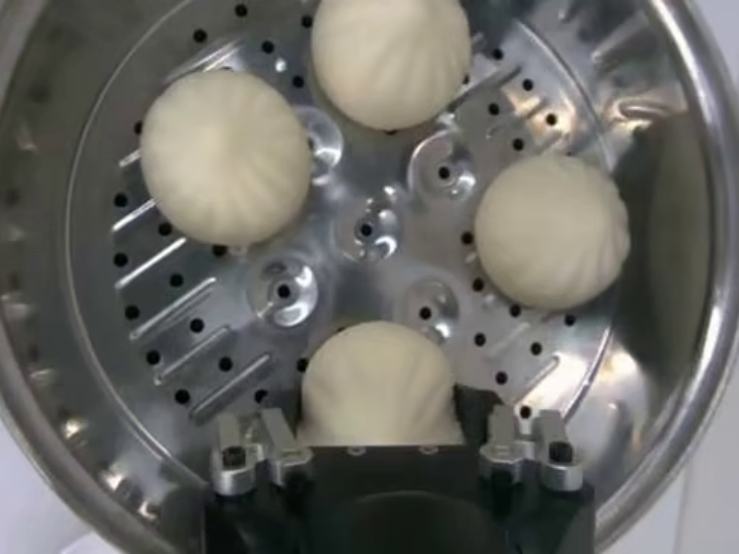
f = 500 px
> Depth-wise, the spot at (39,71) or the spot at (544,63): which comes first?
the spot at (39,71)
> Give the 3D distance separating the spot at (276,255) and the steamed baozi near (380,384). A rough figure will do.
about 8 centimeters
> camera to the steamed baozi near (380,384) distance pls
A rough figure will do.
about 23 centimeters
